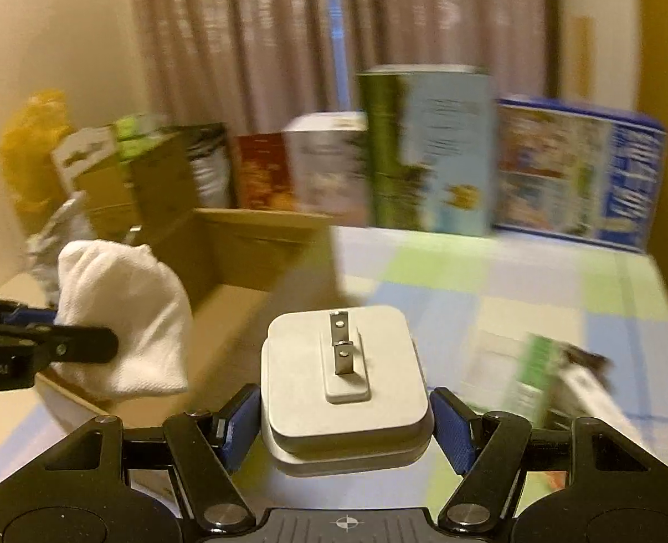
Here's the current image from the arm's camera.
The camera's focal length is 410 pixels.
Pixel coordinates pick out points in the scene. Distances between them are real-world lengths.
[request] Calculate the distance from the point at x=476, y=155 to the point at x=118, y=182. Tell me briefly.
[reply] Somewhere around 1075 millimetres.
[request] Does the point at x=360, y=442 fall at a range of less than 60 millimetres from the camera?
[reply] No.
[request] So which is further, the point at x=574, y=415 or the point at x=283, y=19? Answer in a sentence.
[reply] The point at x=283, y=19, it's more distant.
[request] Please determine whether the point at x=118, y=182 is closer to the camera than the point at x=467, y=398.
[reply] No.
